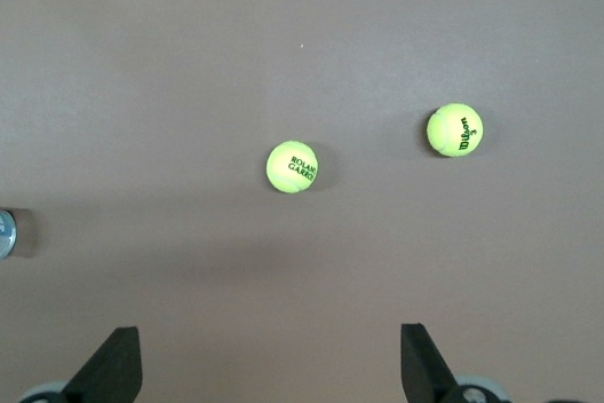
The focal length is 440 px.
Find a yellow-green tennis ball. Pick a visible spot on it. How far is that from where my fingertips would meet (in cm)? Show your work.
Where the fingertips would meet: at (270, 332), depth ~ 16.4 cm
Yellow-green tennis ball: at (291, 163), depth ~ 56.3 cm
Ahead = object depth - fingertip depth = 56.3 - 16.4 = 39.9 cm
Right of the fingertips ~ -0.1 cm
Down from the fingertips ~ -7.0 cm
Straight-line distance = sqrt(ahead**2 + right**2 + down**2) = sqrt(39.9**2 + (-0.1)**2 + (-7.0)**2) = 40.5 cm
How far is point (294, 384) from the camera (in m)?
0.654
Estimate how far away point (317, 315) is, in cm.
64.1
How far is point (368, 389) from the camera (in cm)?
64.5
